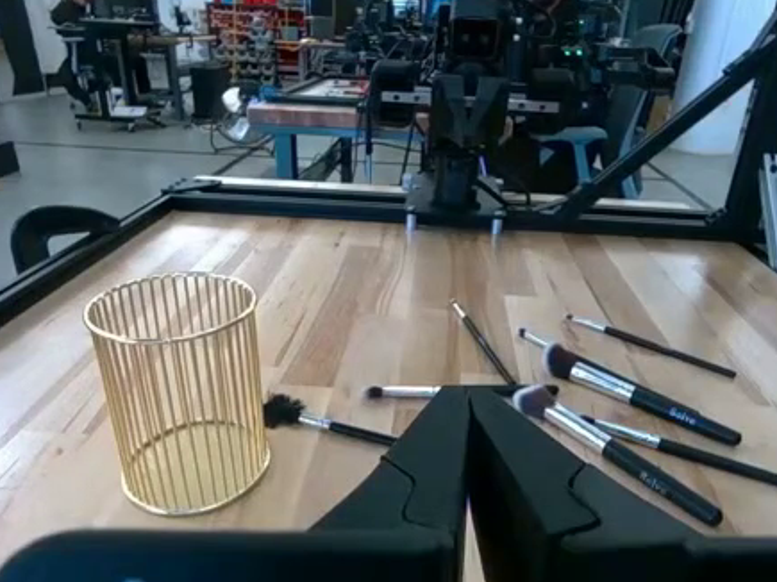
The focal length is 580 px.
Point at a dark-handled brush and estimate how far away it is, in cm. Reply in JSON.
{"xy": [567, 365], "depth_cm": 41.8}
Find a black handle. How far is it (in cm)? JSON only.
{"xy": [618, 454], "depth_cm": 33.6}
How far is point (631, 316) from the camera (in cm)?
52.1
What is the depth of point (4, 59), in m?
4.43
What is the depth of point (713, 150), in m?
3.64
